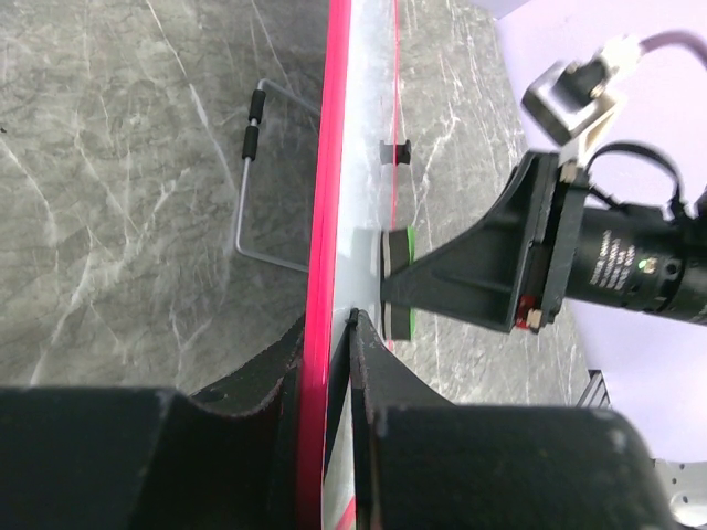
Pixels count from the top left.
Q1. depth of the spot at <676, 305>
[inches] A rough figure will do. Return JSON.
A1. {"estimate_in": 9}

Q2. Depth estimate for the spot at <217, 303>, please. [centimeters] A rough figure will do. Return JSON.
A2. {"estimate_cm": 30}

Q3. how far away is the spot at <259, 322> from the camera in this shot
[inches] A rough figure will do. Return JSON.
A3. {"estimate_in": 13}

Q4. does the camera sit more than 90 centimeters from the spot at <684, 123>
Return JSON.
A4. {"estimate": false}

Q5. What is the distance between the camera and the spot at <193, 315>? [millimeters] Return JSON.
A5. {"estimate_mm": 289}

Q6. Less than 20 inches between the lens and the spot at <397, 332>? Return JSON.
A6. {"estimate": true}

